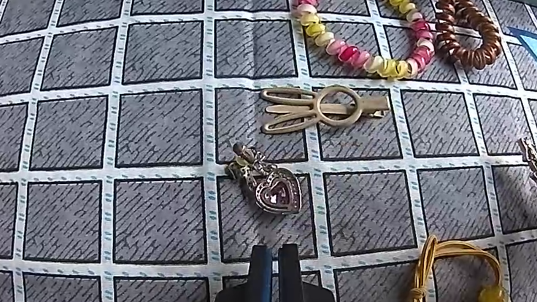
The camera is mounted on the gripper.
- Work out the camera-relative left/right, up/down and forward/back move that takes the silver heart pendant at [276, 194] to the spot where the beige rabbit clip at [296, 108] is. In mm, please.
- right: 9 millimeters, up: 35 millimeters and forward: 14 millimeters
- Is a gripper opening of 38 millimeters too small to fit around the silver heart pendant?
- no
